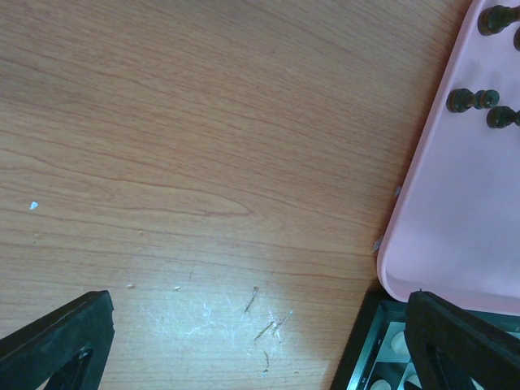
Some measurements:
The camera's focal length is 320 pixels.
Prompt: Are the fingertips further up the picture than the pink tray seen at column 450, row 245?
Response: No.

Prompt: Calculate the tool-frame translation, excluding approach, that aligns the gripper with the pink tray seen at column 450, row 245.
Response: The sideways and vertical offset from the gripper's axis to the pink tray seen at column 450, row 245 is 0.147 m to the right and 0.064 m down.

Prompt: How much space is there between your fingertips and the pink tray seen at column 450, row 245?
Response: The fingertips are 0.208 m from the pink tray.

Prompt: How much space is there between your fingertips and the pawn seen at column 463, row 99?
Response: The fingertips are 0.193 m from the pawn seen at column 463, row 99.

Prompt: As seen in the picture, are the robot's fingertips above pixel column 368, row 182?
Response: No.

